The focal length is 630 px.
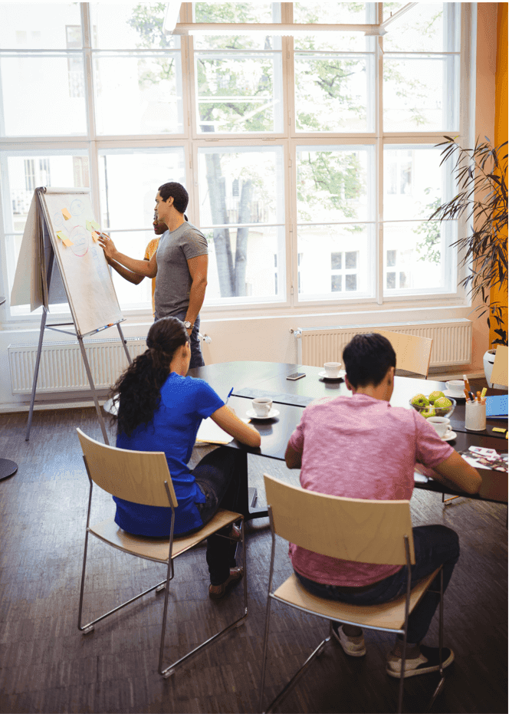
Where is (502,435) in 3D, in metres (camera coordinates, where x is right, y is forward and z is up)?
(0.88, 2.26, -0.28)

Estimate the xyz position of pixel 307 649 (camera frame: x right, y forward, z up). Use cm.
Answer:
(18, 220, -102)

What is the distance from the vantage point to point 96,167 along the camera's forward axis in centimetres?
512

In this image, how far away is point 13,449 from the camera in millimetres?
4340

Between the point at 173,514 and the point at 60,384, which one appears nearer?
the point at 173,514

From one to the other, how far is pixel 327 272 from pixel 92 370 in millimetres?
2224

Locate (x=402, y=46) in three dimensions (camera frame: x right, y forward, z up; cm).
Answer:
(127, 542, 266)

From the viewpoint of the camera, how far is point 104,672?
2.12 metres

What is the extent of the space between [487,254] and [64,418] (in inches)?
143

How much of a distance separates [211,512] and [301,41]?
14.3 feet

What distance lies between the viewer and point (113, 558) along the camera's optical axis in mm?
2885

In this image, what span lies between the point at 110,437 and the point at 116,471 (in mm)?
2542

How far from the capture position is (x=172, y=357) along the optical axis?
7.45 feet

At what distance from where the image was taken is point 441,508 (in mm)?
3291

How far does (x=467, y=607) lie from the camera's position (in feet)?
7.89

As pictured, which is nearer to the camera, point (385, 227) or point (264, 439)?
point (264, 439)

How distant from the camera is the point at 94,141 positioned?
16.6 ft

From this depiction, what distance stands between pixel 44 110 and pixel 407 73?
10.0 ft

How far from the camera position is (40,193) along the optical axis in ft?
12.8

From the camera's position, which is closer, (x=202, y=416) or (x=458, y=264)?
(x=202, y=416)

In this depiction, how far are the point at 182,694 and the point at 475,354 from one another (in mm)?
4539
